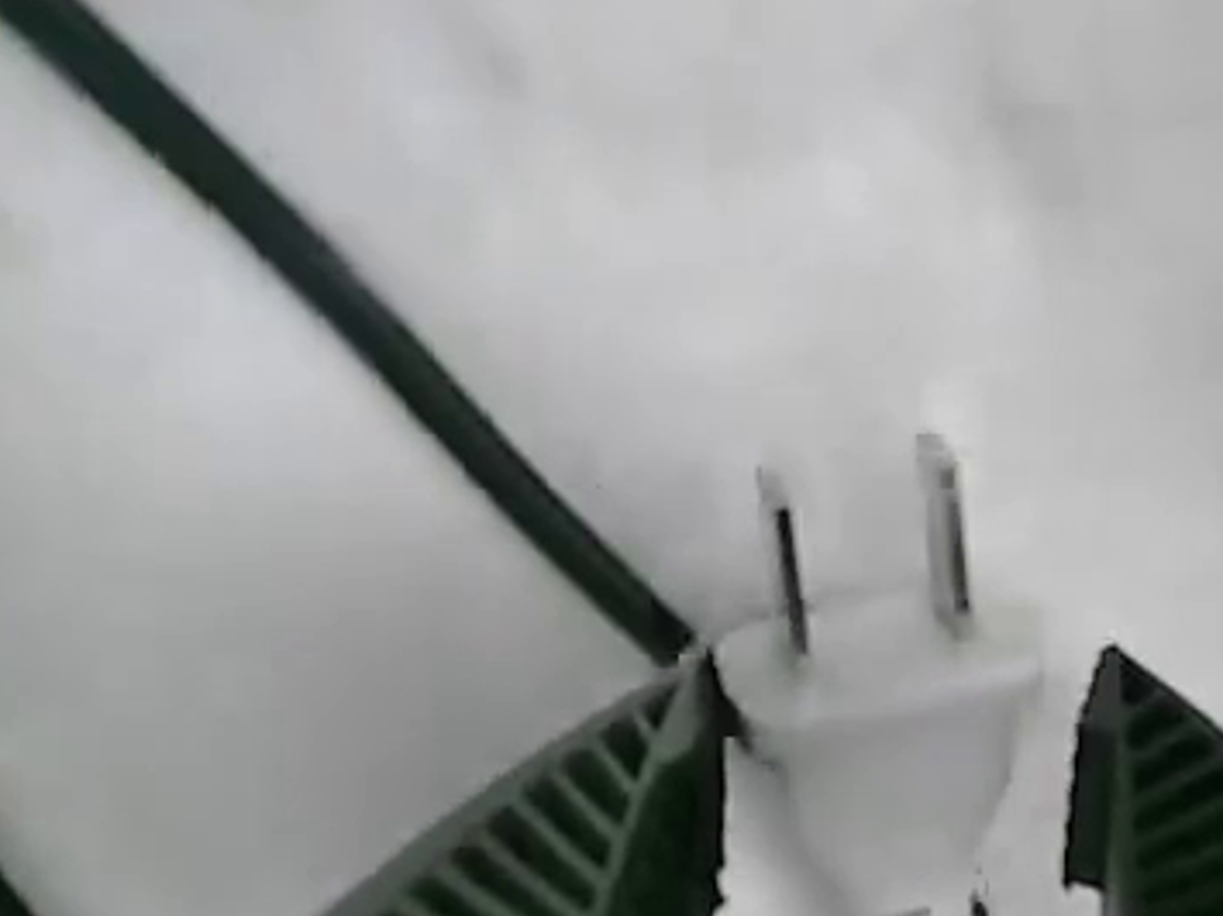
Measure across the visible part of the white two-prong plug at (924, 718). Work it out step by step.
Actual span ≈ 2.1 cm
Edges: (785, 788), (1038, 662)
Apparent span = √((1038 − 785)² + (788 − 662)²) = 283 px
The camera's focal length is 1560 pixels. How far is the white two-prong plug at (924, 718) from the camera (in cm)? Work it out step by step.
Depth = focal length × actual span / apparent span = 1560 × 2.1 / 283 = 11.6 cm
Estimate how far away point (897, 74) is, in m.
0.103
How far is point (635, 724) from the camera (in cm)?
11.6
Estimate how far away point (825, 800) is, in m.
0.119
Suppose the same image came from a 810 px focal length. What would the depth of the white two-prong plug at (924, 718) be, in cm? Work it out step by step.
Depth = focal length × actual span / apparent span = 810 × 2.1 / 283 = 6.0 cm
